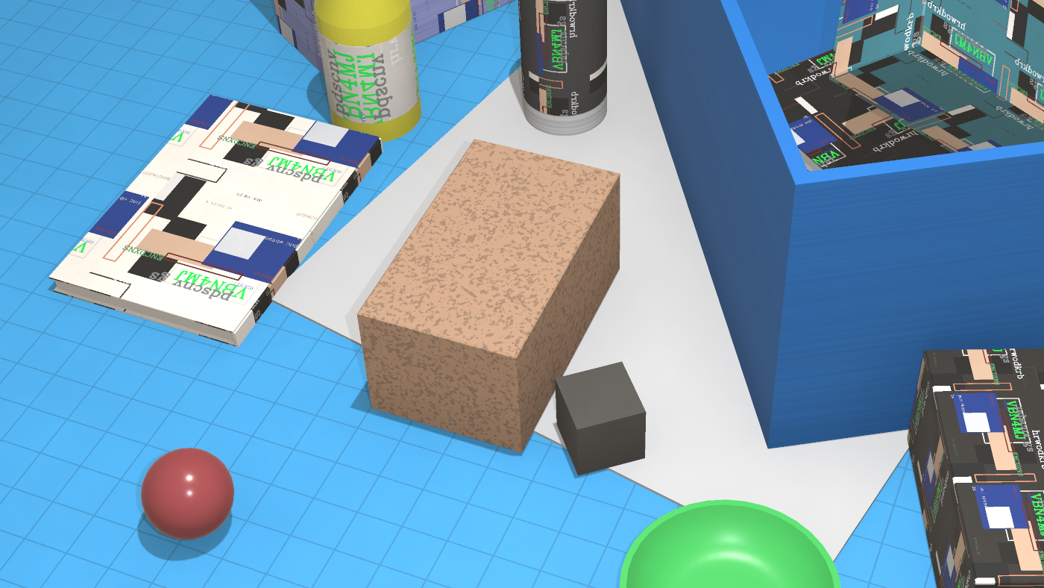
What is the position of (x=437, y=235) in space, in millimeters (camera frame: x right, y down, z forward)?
(-42, -29, 806)

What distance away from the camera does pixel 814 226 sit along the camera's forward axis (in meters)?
0.689

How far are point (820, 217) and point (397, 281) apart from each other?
212 mm

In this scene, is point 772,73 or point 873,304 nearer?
point 873,304

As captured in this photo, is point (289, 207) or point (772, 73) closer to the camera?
point (289, 207)

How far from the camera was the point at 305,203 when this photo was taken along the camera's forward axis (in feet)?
3.009

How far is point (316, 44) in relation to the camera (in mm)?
1007

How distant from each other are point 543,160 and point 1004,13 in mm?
240

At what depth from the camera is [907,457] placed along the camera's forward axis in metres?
0.785

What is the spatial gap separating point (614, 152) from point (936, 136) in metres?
0.199

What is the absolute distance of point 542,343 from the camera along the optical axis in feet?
2.558

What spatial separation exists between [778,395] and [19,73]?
551 millimetres

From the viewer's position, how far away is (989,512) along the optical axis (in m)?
0.679

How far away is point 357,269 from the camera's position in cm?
89.1

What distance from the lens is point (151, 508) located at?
2.438 feet

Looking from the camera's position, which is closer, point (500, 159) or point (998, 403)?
point (998, 403)

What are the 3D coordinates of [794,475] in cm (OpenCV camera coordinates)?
(13.1, 8.7, 77.8)
